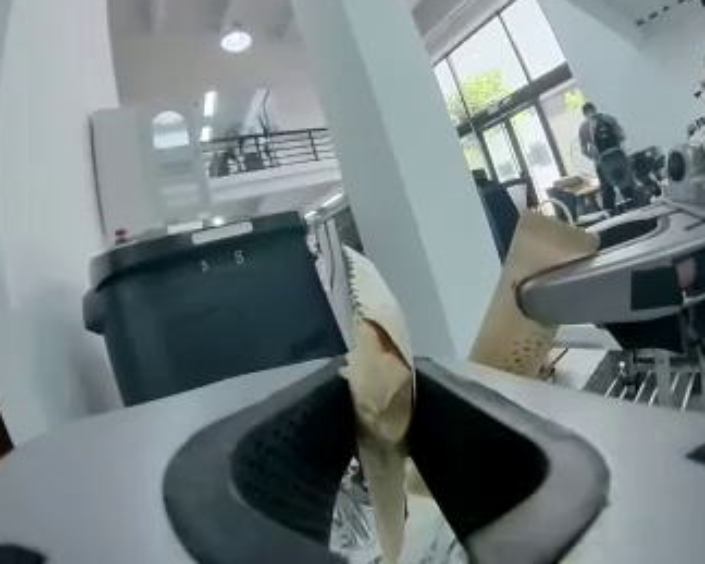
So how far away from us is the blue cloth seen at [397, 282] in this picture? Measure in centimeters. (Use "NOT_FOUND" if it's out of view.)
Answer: NOT_FOUND
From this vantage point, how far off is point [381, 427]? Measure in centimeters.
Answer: 10.1 centimeters.
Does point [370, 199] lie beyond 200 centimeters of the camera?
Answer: No.
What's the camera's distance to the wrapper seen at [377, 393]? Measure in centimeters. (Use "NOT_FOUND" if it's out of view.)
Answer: 9.7 centimeters.
